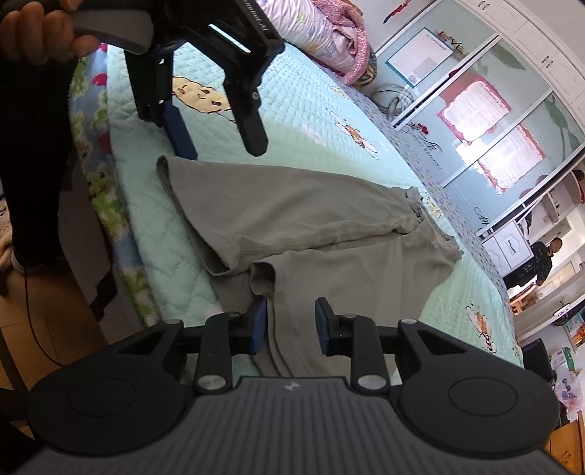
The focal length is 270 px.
Hey, which is nearer the camera, the rolled pink quilt located at (x=329, y=33) or the point at (x=213, y=216)?
The point at (x=213, y=216)

Identify whichever of the point at (x=338, y=154) and the point at (x=236, y=131) lies farther from the camera.
The point at (x=338, y=154)

How far into the scene is the point at (x=414, y=77), counting from the camera in cm?
~212.8 centimetres

What distance is the point at (x=169, y=432) from the camera at in cm?
~4.0 centimetres

Depth reading at the point at (x=192, y=71) in cm?
~34.4 centimetres

